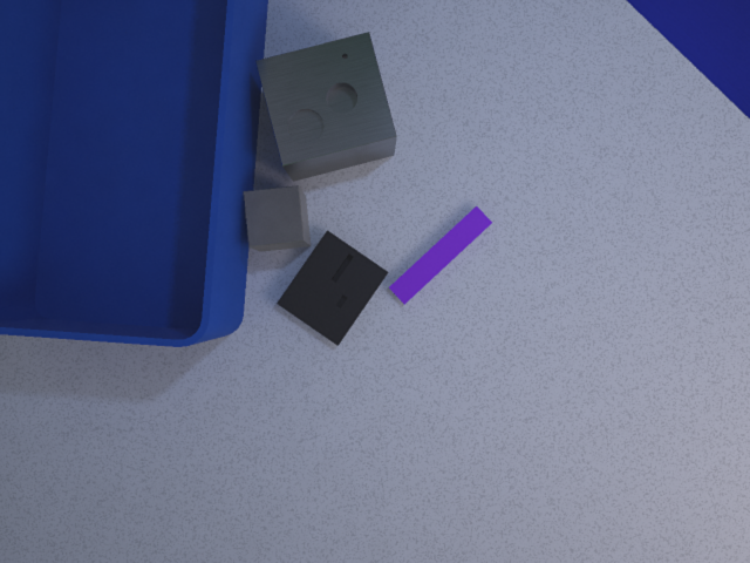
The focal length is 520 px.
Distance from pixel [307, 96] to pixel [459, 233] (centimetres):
17.9
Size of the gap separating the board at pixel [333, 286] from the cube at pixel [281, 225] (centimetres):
0.5
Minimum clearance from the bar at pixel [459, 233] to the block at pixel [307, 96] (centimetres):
8.7
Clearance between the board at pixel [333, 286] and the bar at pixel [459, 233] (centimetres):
0.8
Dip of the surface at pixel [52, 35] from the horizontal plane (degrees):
89
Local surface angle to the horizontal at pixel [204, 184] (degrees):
0
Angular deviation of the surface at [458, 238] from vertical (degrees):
90
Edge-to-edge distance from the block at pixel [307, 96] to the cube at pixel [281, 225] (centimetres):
1.5
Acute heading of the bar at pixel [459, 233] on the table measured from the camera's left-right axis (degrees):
43
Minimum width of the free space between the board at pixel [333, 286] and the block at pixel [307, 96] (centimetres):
5.3
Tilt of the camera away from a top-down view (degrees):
2
